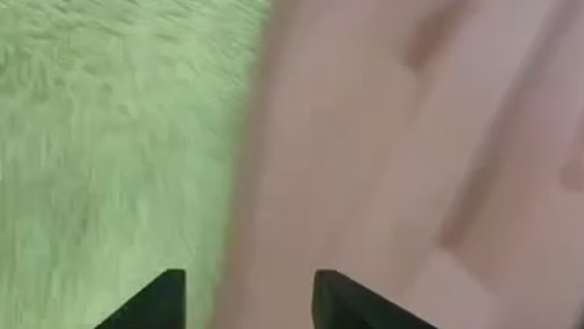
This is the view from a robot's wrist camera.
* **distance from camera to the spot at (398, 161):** 0.241 metres.
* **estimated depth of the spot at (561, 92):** 0.303 metres.
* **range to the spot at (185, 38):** 0.201 metres.
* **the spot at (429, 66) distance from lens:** 0.260 metres.
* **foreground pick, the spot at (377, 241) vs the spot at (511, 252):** The spot at (377, 241).
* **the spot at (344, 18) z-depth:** 0.240 metres.
